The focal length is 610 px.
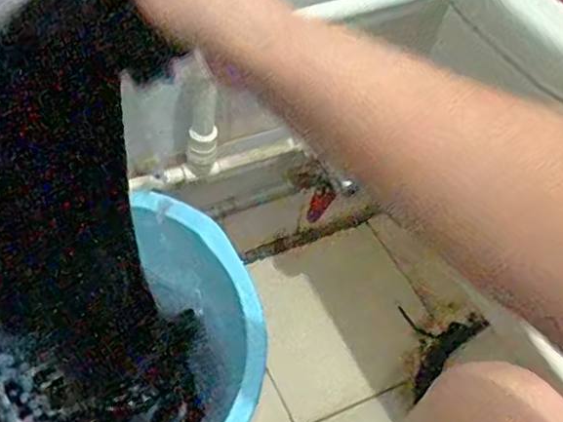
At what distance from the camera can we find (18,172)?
14.95 inches

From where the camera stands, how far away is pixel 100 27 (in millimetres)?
334

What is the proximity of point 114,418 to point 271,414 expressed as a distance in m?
0.362

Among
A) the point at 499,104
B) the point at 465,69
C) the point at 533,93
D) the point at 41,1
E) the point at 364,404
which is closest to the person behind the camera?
the point at 499,104

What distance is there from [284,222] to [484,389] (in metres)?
0.635

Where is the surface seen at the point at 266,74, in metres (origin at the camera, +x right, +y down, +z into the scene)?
(-0.007, -0.064, 0.285)

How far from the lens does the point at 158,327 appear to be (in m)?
0.638

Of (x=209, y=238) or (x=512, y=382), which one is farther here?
(x=209, y=238)

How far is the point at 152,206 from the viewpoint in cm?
66.7

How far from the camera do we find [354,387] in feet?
3.260

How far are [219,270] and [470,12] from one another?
343 millimetres

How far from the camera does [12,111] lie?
349mm

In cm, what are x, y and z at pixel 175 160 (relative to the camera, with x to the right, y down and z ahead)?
(-14.0, -6.6, 78.6)

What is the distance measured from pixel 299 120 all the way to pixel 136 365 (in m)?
0.422

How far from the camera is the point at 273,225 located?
3.553 ft

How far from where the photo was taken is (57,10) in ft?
1.047

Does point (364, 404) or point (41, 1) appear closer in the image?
point (41, 1)

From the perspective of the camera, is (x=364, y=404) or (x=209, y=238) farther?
(x=364, y=404)

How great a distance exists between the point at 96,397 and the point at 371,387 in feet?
1.651

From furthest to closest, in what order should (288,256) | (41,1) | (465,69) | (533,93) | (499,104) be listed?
(288,256), (465,69), (533,93), (41,1), (499,104)

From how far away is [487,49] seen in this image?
0.541 metres

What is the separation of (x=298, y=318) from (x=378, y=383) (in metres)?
0.169

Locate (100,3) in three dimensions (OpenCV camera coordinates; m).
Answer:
(-0.099, -0.113, 0.323)
